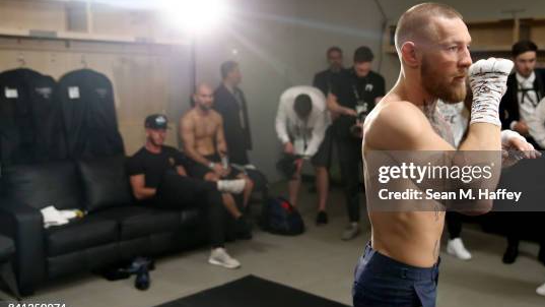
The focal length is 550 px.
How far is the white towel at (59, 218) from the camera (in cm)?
356.1
